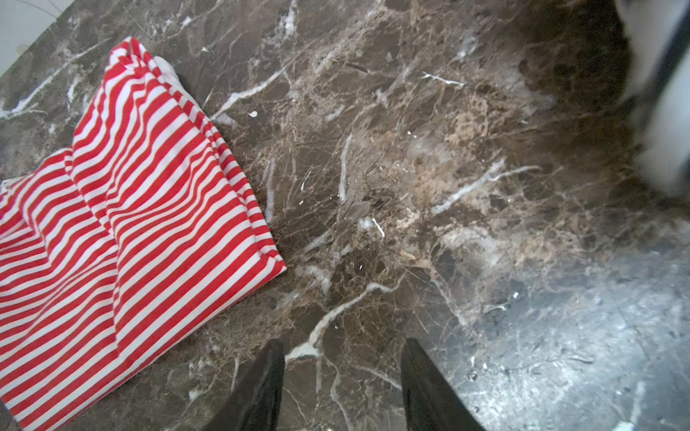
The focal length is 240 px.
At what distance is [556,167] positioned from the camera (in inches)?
5.14

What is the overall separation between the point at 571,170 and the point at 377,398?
0.16 meters

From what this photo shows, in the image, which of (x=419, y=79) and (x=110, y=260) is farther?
(x=110, y=260)

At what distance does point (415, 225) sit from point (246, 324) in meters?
0.13

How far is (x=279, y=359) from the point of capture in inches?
3.51

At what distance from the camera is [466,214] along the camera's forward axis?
13.8 centimetres

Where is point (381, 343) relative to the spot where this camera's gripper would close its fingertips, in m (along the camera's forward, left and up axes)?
(0.047, -0.024, -0.019)

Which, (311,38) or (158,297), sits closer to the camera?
(158,297)

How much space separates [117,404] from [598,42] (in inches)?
14.93

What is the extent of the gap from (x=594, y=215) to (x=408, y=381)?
127mm

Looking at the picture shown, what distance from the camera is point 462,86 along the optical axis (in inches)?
5.75

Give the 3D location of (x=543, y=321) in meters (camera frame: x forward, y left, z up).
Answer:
(0.125, -0.104, -0.051)

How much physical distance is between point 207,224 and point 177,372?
4.25 inches

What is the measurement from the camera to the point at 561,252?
126mm

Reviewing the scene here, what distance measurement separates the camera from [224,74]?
186 mm

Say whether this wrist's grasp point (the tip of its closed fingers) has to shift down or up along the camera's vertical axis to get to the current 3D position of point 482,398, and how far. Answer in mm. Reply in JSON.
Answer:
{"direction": "down", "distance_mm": 39}

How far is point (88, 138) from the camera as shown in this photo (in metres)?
0.18

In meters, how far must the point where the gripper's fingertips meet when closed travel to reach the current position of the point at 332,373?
0.06

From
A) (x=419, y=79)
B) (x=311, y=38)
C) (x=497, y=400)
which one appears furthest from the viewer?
(x=311, y=38)

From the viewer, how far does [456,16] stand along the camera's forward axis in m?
0.15

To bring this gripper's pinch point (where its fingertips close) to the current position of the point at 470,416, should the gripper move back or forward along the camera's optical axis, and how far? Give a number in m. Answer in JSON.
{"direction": "back", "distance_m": 0.034}

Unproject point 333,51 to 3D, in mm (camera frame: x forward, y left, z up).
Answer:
(167, 6, 106)

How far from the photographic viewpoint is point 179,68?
19.7 cm

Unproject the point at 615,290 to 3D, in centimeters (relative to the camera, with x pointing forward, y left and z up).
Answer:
(12.0, -13.5, -3.4)

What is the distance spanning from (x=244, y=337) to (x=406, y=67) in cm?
19.6

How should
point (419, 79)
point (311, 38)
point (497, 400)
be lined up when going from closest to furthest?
point (497, 400) < point (419, 79) < point (311, 38)
